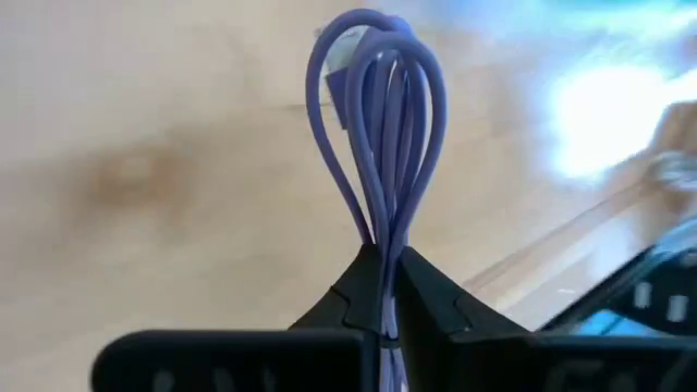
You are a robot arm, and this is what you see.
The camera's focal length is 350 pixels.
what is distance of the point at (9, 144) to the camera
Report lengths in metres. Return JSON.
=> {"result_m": 0.111}
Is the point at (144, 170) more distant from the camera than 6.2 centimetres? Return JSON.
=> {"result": true}
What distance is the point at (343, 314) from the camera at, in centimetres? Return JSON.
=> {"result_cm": 6.4}
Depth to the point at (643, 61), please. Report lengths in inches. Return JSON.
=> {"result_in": 11.9}
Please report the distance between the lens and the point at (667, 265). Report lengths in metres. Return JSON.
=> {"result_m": 0.536}
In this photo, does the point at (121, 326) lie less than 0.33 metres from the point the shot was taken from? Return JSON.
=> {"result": true}
